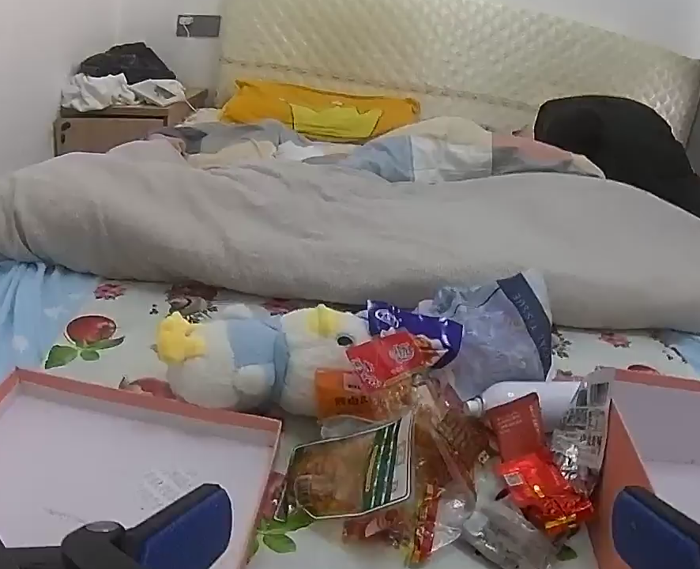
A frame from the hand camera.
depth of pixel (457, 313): 67.7 centimetres
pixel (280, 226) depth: 88.4 centimetres
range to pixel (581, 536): 49.4 centimetres
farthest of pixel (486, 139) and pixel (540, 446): pixel (486, 139)
